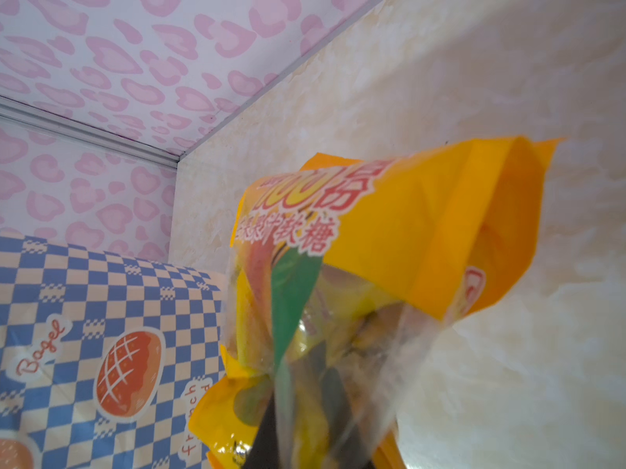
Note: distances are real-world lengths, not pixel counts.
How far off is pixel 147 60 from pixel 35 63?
0.664 feet

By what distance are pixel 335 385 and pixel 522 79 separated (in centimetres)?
23.2

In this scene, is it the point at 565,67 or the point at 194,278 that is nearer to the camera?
the point at 565,67

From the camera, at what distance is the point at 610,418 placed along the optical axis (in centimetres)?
14.3

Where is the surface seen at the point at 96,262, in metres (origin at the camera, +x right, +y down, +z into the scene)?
(-0.167, 0.020, 0.198)

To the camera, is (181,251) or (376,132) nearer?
(376,132)

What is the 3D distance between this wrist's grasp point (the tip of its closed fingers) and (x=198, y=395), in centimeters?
16.2

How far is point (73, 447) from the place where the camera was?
159 millimetres

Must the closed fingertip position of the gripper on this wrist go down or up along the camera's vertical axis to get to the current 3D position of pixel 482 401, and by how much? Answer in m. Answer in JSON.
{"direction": "down", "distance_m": 0.055}

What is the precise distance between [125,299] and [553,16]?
0.354m

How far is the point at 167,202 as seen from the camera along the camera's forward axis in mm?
753

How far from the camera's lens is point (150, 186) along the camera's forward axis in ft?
2.374

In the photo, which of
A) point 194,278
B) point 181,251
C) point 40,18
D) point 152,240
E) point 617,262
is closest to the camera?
point 617,262

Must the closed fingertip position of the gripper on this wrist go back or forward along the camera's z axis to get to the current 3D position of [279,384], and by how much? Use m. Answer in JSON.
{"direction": "back", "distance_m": 0.023}

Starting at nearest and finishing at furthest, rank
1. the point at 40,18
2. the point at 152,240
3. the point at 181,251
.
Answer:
the point at 40,18 → the point at 181,251 → the point at 152,240

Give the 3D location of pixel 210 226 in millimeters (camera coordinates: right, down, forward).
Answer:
(-202, -15, 512)

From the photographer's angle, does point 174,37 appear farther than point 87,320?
Yes

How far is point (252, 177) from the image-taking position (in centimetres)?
42.4

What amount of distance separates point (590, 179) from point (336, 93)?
0.241 meters

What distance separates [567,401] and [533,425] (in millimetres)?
24

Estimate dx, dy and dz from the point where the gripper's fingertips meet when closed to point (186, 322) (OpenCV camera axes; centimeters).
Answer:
(-10.3, 1.9, 12.5)

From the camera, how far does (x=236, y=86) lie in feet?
1.538

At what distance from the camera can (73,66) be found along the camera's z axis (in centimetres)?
43.4

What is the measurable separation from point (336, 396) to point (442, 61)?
0.264 meters

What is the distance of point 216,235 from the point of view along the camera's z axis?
0.487 metres

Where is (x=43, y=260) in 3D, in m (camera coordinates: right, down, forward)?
(-0.184, 0.017, 0.174)

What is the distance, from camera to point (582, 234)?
159mm
